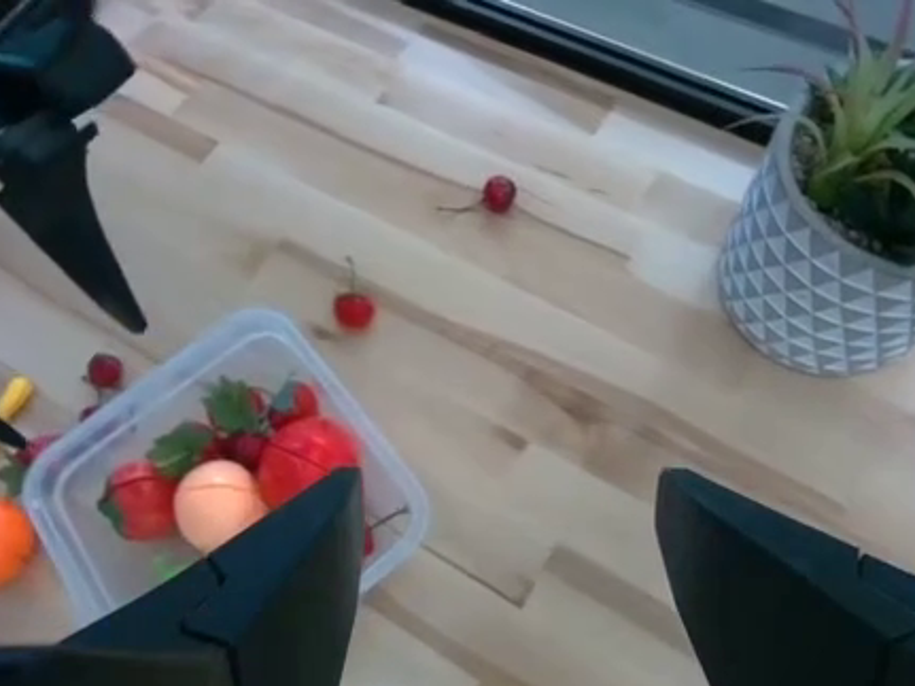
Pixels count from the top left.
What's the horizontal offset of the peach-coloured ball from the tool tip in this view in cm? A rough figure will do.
Roughly 14cm to the left for the peach-coloured ball.

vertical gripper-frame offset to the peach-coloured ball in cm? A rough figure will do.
That's 13cm down, gripper frame.

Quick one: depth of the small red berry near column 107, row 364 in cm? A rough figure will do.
That's 45cm.

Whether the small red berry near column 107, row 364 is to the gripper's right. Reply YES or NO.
NO

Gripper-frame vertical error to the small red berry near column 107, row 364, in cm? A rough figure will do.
It's 9cm down.

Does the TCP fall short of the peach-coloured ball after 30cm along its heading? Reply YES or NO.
NO

